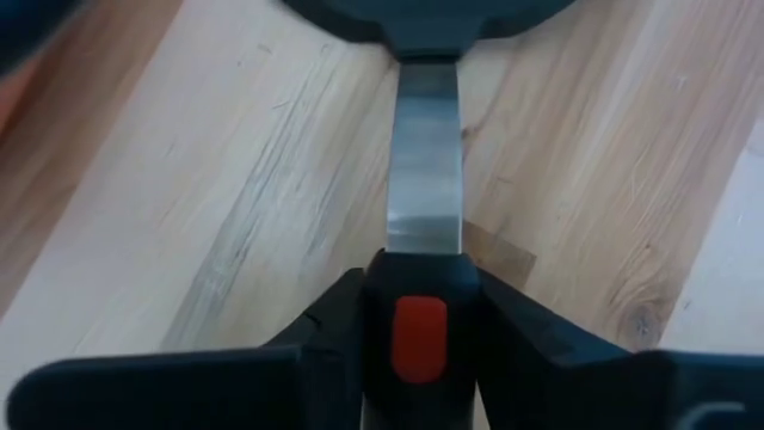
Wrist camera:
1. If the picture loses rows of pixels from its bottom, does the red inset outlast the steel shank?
no
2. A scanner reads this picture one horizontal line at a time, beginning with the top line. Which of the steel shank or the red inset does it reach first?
the steel shank
